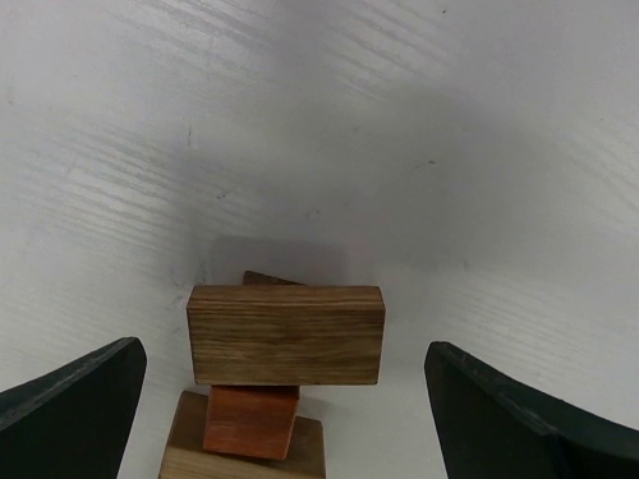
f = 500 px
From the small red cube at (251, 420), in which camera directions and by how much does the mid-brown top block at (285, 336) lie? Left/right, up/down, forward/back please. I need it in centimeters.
Right 1.2 cm, up 3.0 cm, back 1.7 cm.

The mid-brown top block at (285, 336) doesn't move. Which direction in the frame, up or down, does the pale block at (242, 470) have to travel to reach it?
Up.

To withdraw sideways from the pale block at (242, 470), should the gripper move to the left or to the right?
Right.

